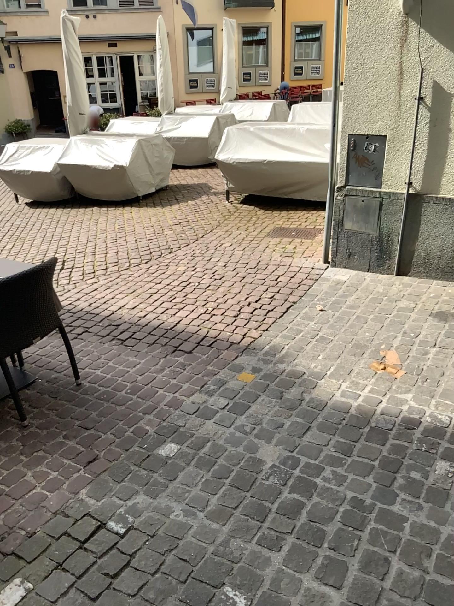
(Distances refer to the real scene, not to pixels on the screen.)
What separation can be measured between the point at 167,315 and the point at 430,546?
2.47 metres

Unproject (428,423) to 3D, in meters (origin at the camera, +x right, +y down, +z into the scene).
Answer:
(0.98, 0.61, 2.44)

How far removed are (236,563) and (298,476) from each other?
0.52m

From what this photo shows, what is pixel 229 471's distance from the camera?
2.23m

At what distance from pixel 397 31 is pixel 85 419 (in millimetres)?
3250

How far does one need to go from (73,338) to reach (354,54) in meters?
2.88

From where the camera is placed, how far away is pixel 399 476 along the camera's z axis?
7.04 feet

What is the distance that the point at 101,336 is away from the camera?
11.8ft

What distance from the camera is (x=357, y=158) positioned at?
3.93 m

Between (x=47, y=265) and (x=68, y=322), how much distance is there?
121cm

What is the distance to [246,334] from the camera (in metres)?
3.49

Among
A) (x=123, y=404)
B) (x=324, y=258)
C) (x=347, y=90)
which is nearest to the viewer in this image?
(x=123, y=404)

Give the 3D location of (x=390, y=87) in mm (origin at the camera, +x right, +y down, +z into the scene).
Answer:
(1180, -1499, 3629)

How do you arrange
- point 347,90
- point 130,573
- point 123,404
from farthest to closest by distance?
point 347,90 > point 123,404 > point 130,573

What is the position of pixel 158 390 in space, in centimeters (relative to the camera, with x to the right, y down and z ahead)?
(-39, 54, 290)

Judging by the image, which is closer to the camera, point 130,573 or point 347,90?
point 130,573

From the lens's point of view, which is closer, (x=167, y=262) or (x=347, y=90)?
(x=347, y=90)

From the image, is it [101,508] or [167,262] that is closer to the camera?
[101,508]

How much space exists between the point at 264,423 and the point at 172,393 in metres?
0.60

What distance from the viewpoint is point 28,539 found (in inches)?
76.1

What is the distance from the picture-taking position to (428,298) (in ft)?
12.2

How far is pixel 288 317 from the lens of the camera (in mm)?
3666

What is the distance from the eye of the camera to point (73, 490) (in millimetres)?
2172
